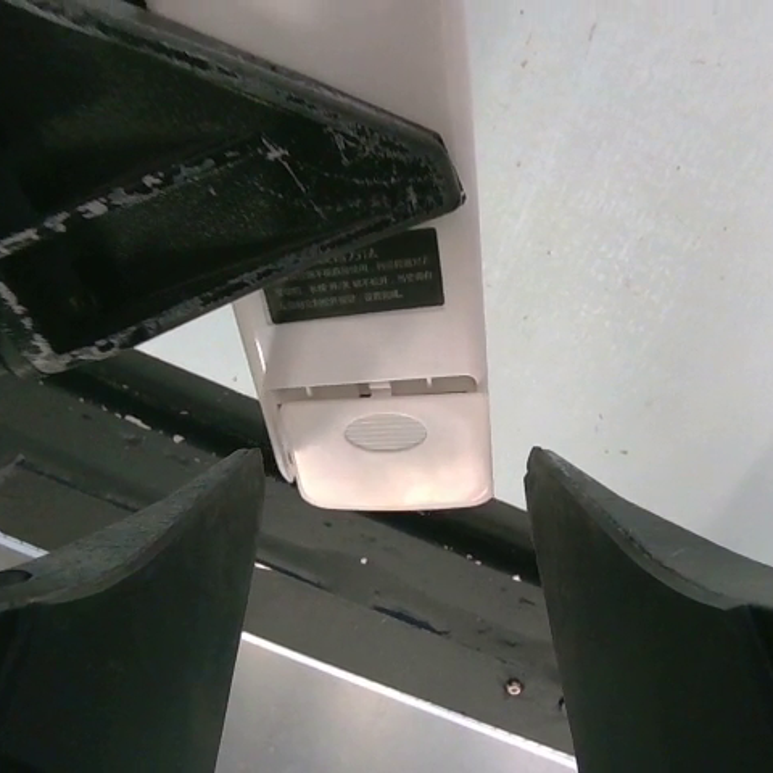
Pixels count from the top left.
Query: Forward distance along the gripper's axis, fingertips to the dark label at (x=393, y=274)?
Result: 2.0cm.
Query: For this frame, decide whether the end effector is aligned with the dark label at (x=393, y=274) to within 3cm.
A: Yes
B: No
Result: B
